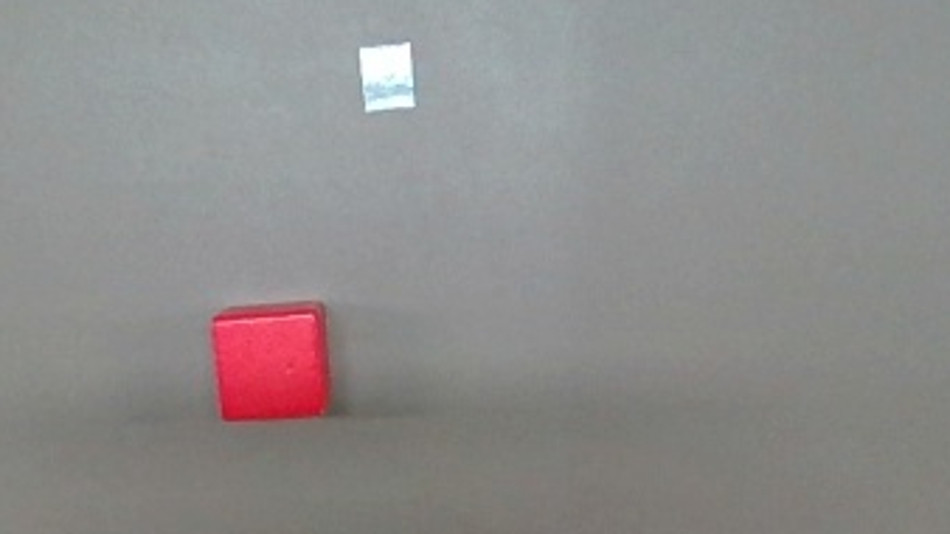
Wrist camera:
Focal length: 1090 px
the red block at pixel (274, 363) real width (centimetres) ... 5.1
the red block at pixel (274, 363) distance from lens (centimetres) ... 50.3
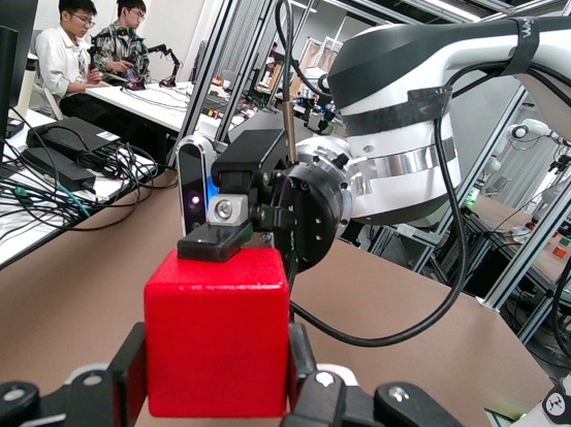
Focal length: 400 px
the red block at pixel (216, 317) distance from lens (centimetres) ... 13.5
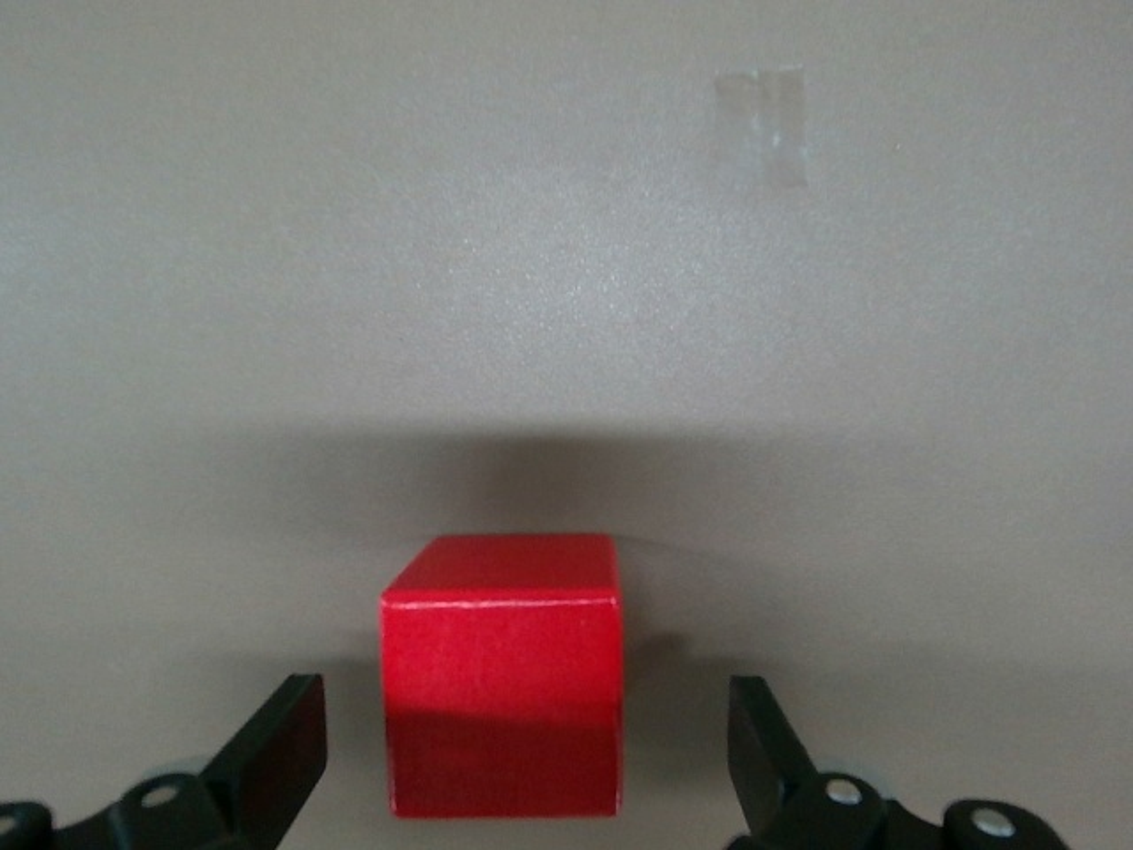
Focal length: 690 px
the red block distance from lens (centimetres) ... 13.8
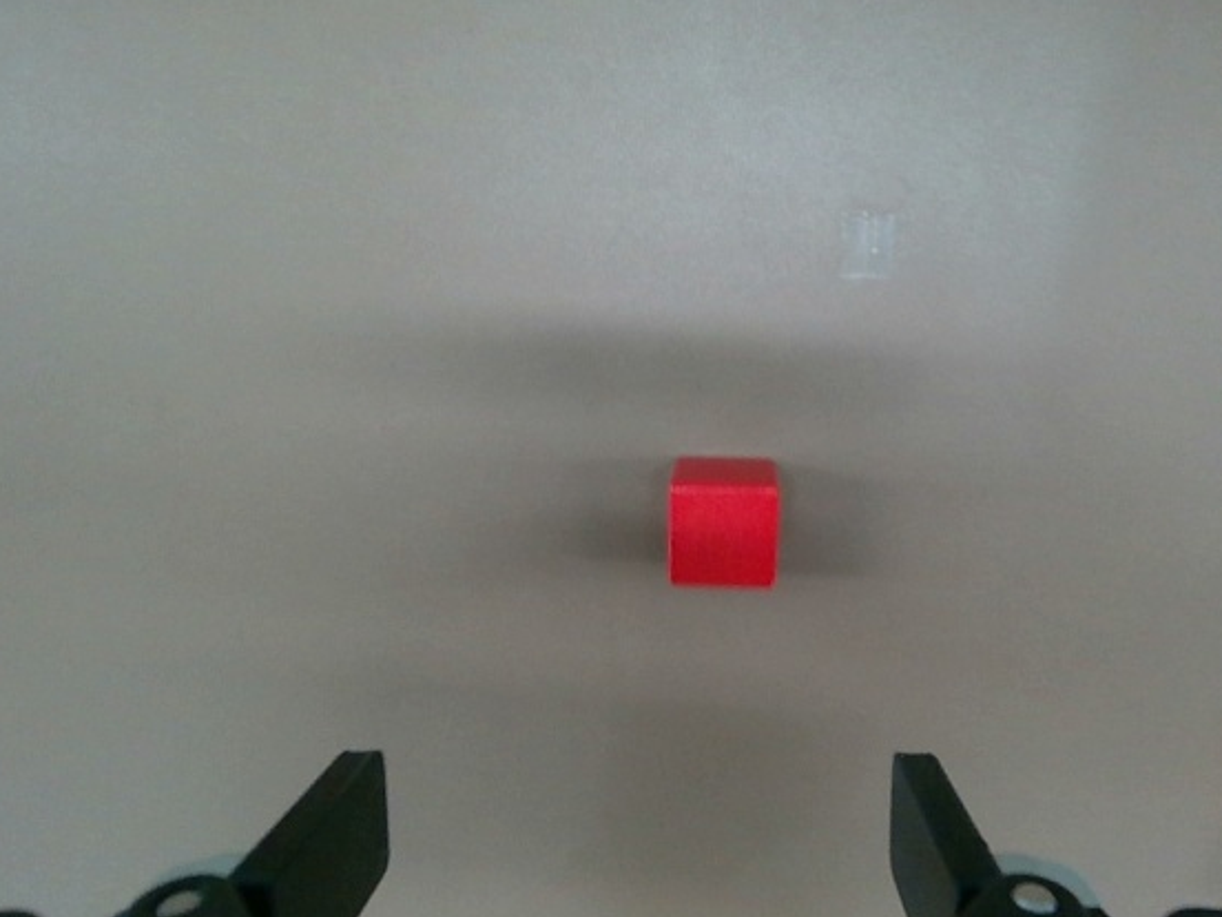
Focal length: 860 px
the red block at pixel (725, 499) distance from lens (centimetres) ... 38.1
